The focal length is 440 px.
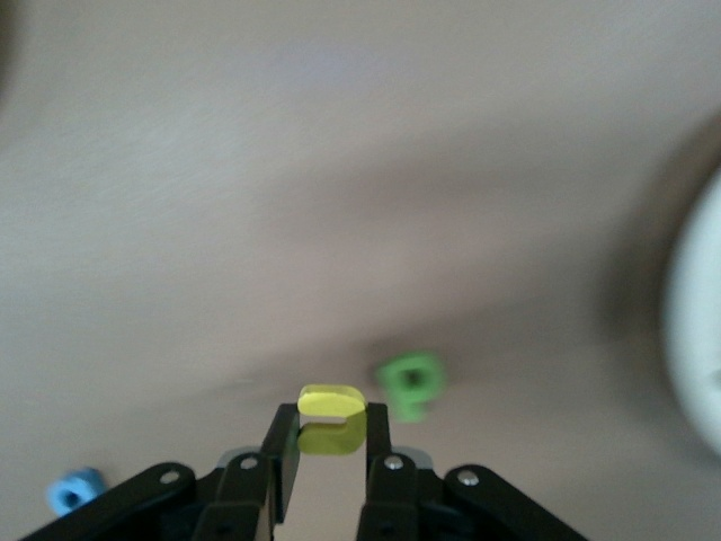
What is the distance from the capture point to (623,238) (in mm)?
191

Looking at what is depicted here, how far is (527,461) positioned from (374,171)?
16.4cm

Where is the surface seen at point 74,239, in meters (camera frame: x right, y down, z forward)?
(-0.129, -0.015, 0.194)

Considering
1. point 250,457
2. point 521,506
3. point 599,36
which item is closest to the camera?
point 521,506

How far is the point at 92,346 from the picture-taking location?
0.675 feet

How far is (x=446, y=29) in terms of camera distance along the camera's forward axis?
0.570 feet

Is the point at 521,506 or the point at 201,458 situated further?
the point at 201,458

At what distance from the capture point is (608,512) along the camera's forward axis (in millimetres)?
228

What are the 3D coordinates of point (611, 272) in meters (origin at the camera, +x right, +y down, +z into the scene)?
(0.112, 0.000, 0.195)

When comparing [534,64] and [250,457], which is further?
[534,64]

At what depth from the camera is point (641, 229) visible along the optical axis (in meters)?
0.190

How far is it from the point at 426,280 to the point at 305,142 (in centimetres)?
8.0

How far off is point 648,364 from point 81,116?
27.8 cm

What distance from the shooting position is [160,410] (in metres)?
0.214

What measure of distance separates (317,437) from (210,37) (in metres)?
0.161

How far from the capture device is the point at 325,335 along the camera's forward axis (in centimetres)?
20.5

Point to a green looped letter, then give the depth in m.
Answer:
(410, 382), 0.206 m

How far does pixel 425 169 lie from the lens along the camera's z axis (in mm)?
186
